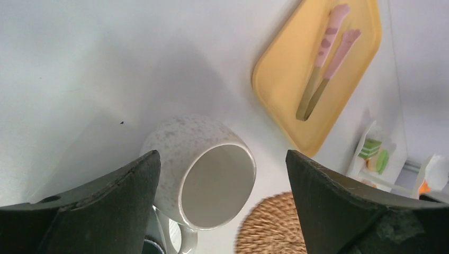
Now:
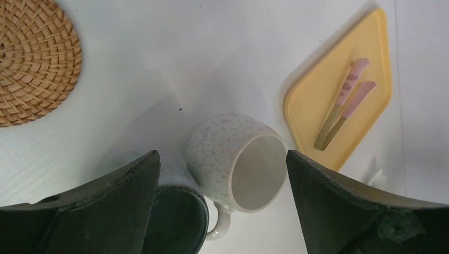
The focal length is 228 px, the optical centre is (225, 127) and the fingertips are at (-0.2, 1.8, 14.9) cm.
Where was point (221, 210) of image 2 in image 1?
[184, 230]
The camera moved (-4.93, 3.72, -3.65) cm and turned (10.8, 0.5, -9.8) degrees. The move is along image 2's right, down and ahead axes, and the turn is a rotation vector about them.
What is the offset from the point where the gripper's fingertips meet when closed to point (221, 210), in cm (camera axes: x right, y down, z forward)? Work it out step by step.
In image 1: (184, 230)
Lens distortion: small
Corrected for the turn = (184, 230) rotated by (-10.8, -0.5, 9.8) degrees = (155, 277)
Parallax in y = 277 - 210 = 67 px
Pixels from centre = 277 - 127 = 150 px
Depth = (focal length × move down - pixels from centre × move ahead) / parallax = (228 × 3.72 - 150 × (-3.65)) / 67 = (848.16 - (-547.5)) / 67 = 1395.66 / 67 = 20.8 cm
Right of the camera = (x - centre x) × depth / focal length = (221 - 225) × 20.8 / 228 = -0.4 cm
Down from the camera = (y - centre y) × depth / focal length = (210 - 127) × 20.8 / 228 = 7.6 cm
From the fingertips = (right, down, depth) - fingertips = (-0.4, 7.6, 20.8) - (-0.2, 1.8, 14.9) = (-0.2, 5.8, 5.9) cm
Between the fingers? no
